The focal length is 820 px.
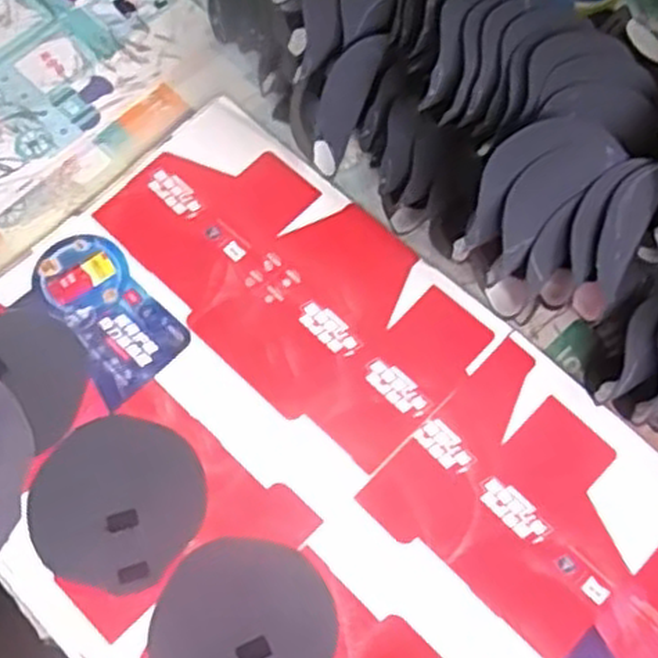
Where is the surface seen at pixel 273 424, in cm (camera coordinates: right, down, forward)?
(-5.1, 8.7, 74.5)

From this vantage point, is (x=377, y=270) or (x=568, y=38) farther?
(x=377, y=270)

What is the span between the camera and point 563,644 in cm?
67.8

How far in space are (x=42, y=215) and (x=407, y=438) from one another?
0.44 metres

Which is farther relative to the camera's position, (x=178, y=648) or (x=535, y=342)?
(x=535, y=342)

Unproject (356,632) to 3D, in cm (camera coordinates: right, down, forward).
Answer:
(2.3, 24.8, 66.8)

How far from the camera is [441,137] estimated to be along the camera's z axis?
0.75 m

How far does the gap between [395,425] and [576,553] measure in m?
0.19

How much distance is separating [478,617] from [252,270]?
1.240 feet

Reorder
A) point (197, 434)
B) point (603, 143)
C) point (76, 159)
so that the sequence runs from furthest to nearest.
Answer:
point (76, 159)
point (197, 434)
point (603, 143)

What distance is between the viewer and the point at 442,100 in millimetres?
718

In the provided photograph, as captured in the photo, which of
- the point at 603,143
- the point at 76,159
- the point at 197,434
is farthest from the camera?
the point at 76,159

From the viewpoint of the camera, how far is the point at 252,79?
3.031 ft

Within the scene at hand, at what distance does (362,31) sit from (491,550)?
1.553 ft

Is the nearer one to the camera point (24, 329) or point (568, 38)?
point (568, 38)

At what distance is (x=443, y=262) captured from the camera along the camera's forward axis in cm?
82.7

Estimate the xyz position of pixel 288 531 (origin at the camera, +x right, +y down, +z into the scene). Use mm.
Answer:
(-35, 174, 704)

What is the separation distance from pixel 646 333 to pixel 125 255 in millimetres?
484

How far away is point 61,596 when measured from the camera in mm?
682

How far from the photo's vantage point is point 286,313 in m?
0.79

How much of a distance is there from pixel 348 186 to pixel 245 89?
17.2cm

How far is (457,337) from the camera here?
30.65 inches

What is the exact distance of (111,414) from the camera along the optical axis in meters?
0.74
